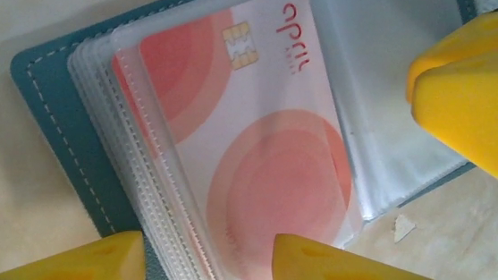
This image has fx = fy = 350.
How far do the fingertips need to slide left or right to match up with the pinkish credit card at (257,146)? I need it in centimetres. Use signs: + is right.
1.4
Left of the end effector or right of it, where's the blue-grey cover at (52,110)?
left
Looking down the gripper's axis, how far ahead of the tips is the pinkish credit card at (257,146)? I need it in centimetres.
1.8
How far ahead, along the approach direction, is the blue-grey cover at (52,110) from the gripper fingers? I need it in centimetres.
0.7
